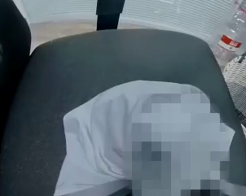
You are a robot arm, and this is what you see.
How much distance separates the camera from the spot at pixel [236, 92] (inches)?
17.0 inches
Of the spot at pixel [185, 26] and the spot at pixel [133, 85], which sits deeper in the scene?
the spot at pixel [185, 26]
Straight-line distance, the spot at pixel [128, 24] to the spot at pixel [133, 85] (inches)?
49.0 inches
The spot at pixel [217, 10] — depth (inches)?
29.9 inches
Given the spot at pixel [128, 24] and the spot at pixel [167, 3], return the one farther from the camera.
the spot at pixel [128, 24]
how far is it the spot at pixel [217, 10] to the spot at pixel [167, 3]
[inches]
17.4 inches
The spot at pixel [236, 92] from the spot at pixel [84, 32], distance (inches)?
50.9 inches
